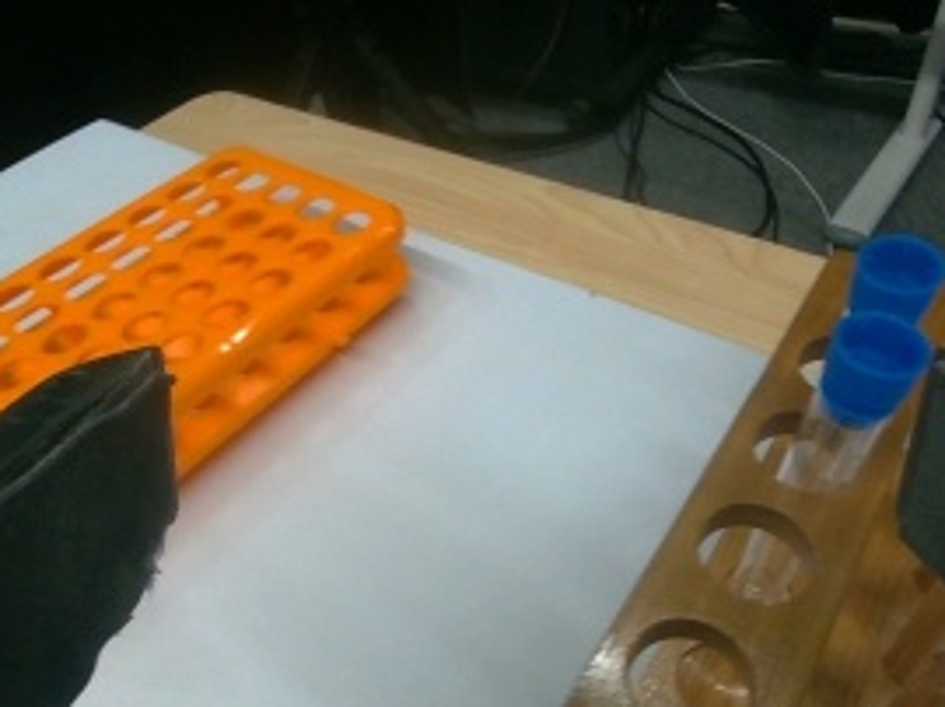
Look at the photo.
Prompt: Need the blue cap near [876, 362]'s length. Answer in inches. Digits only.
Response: 0.8

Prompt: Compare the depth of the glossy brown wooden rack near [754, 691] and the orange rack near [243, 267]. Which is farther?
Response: orange rack

